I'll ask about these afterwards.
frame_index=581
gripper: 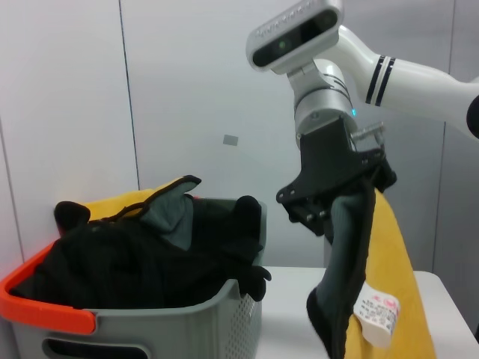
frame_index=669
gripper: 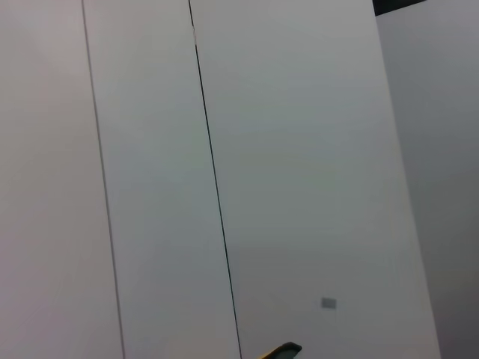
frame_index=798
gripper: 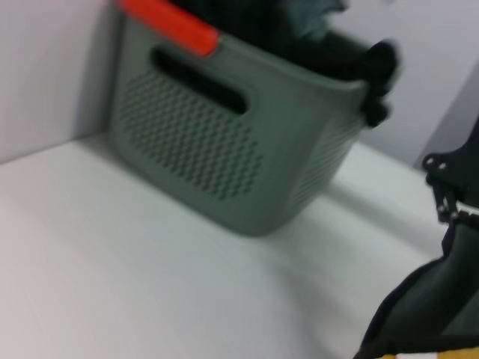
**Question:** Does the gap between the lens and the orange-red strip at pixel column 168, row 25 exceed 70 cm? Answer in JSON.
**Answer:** {"answer": false}

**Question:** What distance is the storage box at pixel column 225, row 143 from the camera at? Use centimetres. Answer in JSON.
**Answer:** {"answer_cm": 43.6}

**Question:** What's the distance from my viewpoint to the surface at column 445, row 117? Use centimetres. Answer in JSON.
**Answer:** {"answer_cm": 88.4}

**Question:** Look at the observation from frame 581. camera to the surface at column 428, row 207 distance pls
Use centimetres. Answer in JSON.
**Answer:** {"answer_cm": 149.5}

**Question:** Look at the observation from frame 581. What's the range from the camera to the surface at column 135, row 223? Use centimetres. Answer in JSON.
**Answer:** {"answer_cm": 60.6}

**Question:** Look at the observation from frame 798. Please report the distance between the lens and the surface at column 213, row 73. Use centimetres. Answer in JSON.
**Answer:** {"answer_cm": 41.1}

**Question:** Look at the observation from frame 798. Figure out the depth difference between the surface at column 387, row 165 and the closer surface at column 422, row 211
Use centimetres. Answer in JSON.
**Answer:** {"answer_cm": 14.9}

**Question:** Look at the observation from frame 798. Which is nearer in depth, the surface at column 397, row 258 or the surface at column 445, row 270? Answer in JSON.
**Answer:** {"answer": "surface at column 445, row 270"}

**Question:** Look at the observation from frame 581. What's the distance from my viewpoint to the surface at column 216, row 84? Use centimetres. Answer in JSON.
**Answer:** {"answer_cm": 90.5}

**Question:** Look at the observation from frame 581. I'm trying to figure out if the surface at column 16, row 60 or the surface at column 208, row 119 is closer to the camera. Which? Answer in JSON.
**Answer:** {"answer": "surface at column 16, row 60"}

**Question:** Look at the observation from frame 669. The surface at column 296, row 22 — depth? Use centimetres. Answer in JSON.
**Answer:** {"answer_cm": 99.1}

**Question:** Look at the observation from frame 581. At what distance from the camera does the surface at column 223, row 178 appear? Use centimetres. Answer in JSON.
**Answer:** {"answer_cm": 95.5}

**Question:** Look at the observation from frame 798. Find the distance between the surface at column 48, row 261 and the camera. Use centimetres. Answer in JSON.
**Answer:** {"answer_cm": 36.8}

